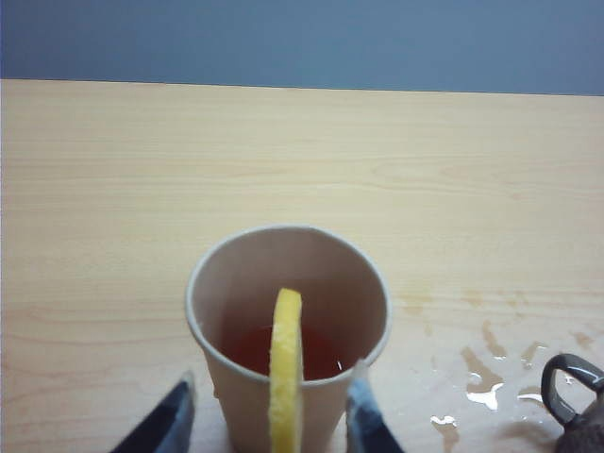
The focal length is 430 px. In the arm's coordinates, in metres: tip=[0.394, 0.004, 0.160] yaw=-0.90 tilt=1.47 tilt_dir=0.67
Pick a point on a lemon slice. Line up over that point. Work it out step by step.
Lemon slice: pixel (286, 342)
Spot straight below the gripper: (269, 421)
Offset right in the image ≈ 0.004 m
Offset up in the image ≈ 0.016 m
Image right, in the arm's axes = (cos(yaw), sin(yaw)) = (cos(-0.90), sin(-0.90)) = (0.622, -0.783)
Image up, in the arm's axes = (-sin(yaw), cos(yaw)) = (0.783, 0.622)
Move = offset right * image right + offset up * image up = 0.004 * (0.622, -0.783) + 0.016 * (0.783, 0.622) = (0.015, 0.007) m
Target = tip + move = (0.394, 0.004) + (0.015, 0.007) = (0.409, 0.011) m
Distance to move = sqrt(0.015^2 + 0.007^2) = 0.017 m
Lined up before moving (within 0.02 m)? 0.017 < 0.02, so yes
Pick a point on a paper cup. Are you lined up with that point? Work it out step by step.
Paper cup: pixel (236, 282)
Spot straight below the gripper: (269, 421)
Offset right in the image ≈ -0.022 m
Offset up in the image ≈ 0.082 m
Image right, in the arm's axes = (cos(yaw), sin(yaw)) = (cos(-0.90), sin(-0.90)) = (0.622, -0.783)
Image up, in the arm's axes = (-sin(yaw), cos(yaw)) = (0.783, 0.622)
Move = offset right * image right + offset up * image up = -0.022 * (0.622, -0.783) + 0.082 * (0.783, 0.622) = (0.051, 0.068) m
Target = tip + move = (0.394, 0.004) + (0.051, 0.068) = (0.445, 0.072) m
Distance to move = sqrt(0.051^2 + 0.068^2) = 0.085 m
Lined up (within 0.02 m)? 0.085 >= 0.02, so no
